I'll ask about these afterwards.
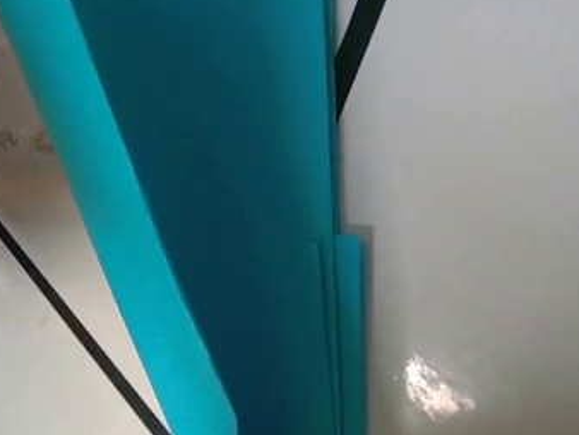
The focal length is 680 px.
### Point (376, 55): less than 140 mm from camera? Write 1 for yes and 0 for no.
1

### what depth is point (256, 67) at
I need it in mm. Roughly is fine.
I'd say 83 mm.

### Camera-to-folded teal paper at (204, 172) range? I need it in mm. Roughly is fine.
Approximately 85 mm.

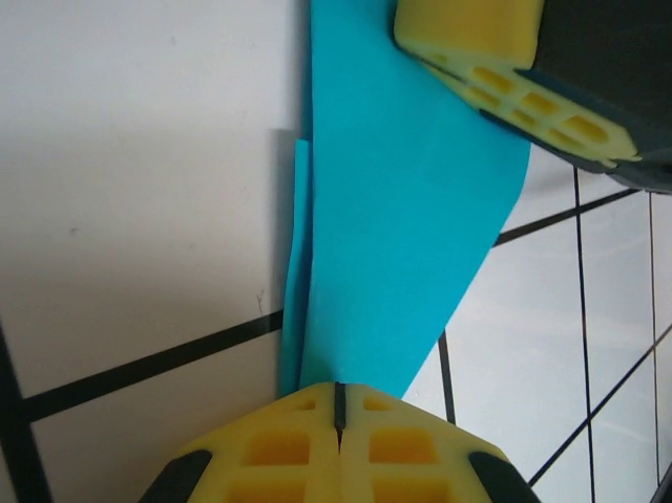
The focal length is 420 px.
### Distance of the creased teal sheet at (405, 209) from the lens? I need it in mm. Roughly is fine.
Looks like 110 mm.

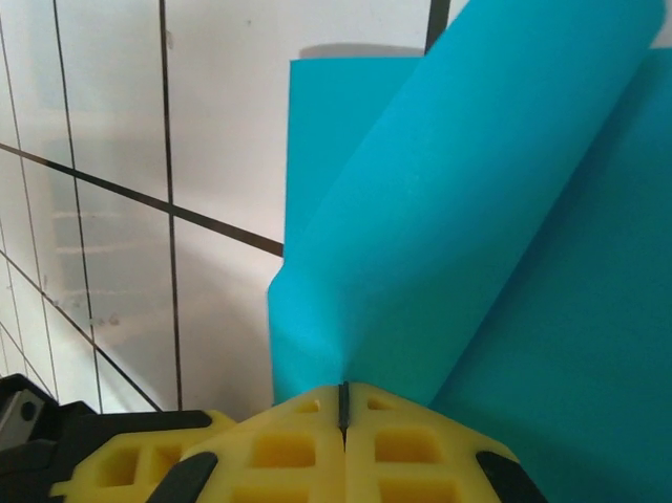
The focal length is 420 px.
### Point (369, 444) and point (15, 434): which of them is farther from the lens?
Point (15, 434).

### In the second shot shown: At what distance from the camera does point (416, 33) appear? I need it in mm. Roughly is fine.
About 97 mm.

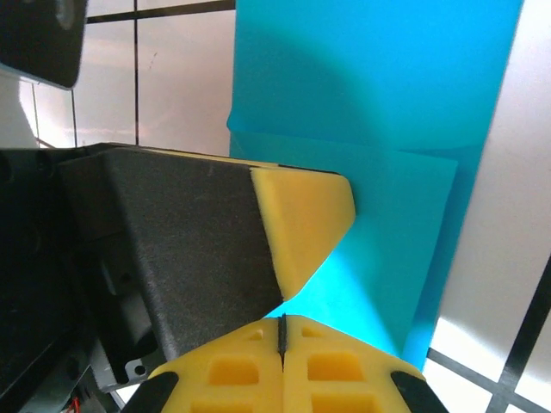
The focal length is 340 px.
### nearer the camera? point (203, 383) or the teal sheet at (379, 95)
Point (203, 383), it seems.

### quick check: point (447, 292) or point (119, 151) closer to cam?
It's point (119, 151).

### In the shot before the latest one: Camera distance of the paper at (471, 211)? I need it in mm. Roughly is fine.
69 mm.

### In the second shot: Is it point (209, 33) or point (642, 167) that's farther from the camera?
Probably point (642, 167).

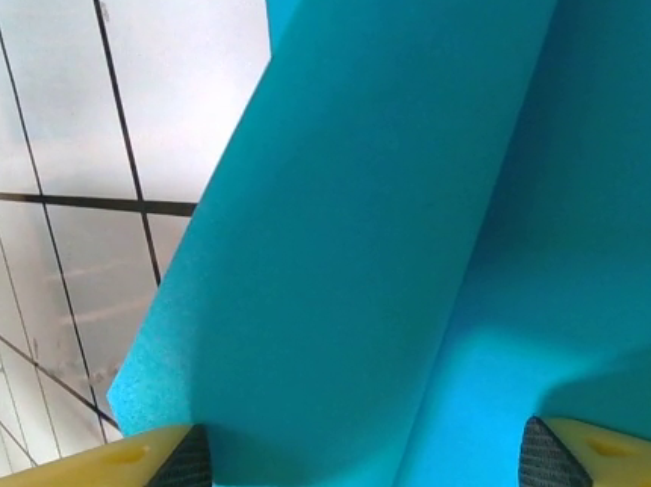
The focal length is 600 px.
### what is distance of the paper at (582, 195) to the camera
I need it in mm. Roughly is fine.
I'd say 77 mm.

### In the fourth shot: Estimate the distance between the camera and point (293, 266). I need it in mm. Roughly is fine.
Approximately 85 mm.

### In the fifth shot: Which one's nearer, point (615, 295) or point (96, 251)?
Point (615, 295).

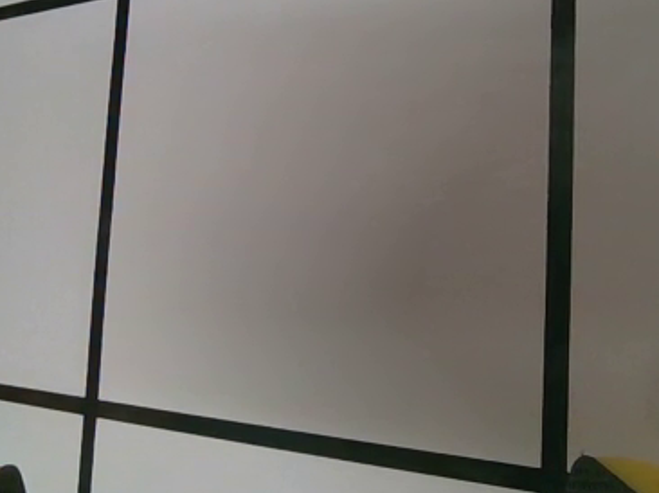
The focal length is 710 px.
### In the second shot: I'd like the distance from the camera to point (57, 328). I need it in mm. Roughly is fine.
65 mm, roughly.

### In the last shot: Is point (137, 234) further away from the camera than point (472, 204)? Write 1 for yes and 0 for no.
1

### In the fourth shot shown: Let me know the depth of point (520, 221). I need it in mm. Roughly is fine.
I'd say 82 mm.

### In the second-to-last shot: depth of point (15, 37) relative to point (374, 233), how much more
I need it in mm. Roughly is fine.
by 152 mm

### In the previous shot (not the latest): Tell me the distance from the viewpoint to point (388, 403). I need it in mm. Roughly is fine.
88 mm, roughly.

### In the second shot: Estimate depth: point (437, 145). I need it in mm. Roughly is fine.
Approximately 116 mm.

